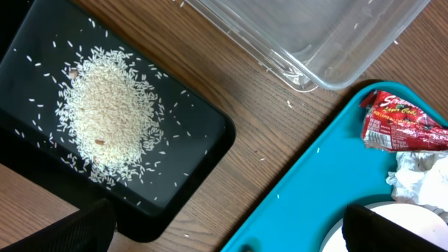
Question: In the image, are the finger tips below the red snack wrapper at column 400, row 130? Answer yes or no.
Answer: yes

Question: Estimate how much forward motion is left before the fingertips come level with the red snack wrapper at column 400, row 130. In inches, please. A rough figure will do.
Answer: around 7 in

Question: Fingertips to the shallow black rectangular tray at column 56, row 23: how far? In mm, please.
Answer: around 287 mm

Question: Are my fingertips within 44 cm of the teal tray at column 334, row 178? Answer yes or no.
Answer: yes

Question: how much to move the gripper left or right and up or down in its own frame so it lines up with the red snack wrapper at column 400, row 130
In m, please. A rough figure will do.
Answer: 0.20 m to the right and 0.05 m down

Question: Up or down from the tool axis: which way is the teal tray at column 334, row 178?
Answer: down

